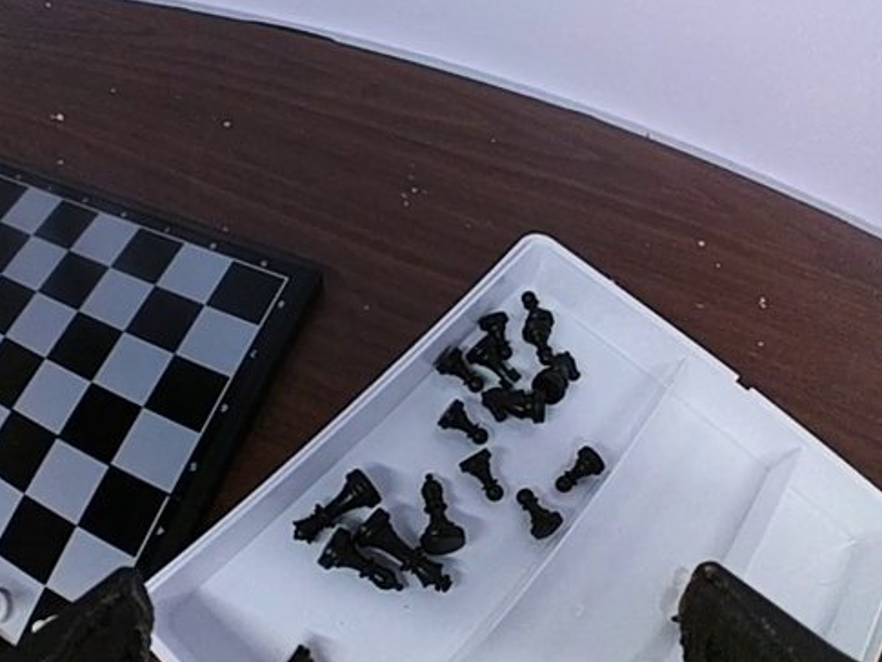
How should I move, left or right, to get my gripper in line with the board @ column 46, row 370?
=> left
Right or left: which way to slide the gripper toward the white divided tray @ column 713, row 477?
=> right
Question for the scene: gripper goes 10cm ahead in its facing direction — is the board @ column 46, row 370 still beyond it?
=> yes
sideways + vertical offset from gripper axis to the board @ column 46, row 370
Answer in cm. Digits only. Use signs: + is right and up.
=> -18.4, -6.2
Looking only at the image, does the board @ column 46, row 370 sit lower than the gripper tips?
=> no
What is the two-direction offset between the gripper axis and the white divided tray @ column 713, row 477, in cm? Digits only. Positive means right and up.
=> 15.8, -12.2
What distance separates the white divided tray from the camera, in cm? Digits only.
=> 28.7
